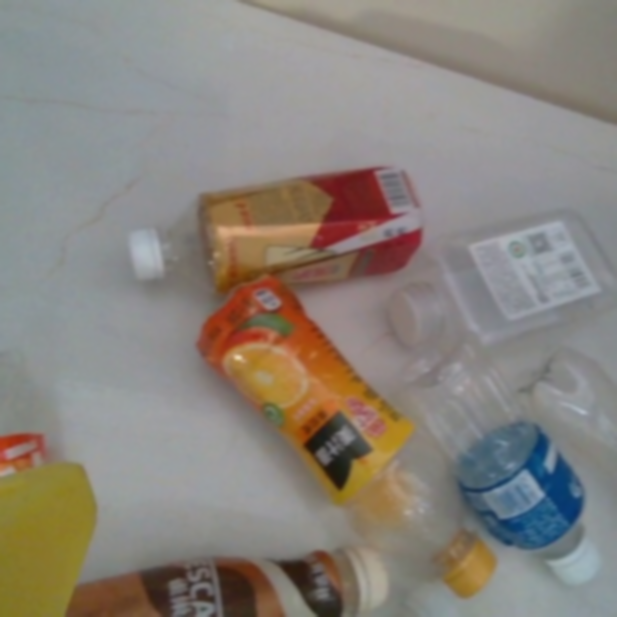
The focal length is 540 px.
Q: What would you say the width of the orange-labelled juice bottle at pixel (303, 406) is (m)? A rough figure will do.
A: roughly 0.05 metres
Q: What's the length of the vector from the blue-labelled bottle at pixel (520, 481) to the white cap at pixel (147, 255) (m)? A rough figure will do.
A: roughly 0.24 metres
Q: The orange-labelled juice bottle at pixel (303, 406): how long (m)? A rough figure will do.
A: roughly 0.20 metres
